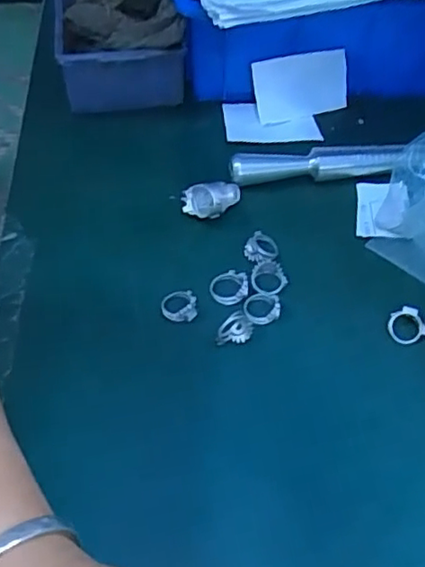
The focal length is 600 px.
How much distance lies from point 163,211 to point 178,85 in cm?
12.0

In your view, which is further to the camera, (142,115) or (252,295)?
(142,115)

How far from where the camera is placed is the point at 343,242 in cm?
39.8

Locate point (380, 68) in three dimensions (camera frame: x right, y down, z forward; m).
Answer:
(0.133, -0.171, 0.473)

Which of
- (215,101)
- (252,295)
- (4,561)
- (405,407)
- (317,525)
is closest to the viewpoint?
(4,561)

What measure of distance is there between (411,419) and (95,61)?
0.324 m

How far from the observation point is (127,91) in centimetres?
46.9

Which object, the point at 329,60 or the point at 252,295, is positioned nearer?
the point at 252,295

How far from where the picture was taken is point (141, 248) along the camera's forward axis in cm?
39.3

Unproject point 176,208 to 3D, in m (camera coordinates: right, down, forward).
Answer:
(-0.025, -0.052, 0.414)

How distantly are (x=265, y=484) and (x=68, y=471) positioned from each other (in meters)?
0.101

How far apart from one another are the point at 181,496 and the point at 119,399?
0.064 m

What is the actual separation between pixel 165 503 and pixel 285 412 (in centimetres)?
7.8

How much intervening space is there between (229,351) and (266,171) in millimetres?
142

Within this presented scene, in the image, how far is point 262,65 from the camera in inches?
17.60

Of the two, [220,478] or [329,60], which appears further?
[329,60]

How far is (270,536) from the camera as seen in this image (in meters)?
0.289

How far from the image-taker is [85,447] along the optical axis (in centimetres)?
31.5

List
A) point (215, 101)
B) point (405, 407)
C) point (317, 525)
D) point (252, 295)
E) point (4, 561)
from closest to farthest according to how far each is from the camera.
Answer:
point (4, 561)
point (317, 525)
point (405, 407)
point (252, 295)
point (215, 101)

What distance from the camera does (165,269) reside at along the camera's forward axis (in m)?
0.380

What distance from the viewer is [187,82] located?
0.470m

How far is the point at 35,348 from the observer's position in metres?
0.349

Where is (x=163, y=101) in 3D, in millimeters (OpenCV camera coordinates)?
(-40, -147, 485)
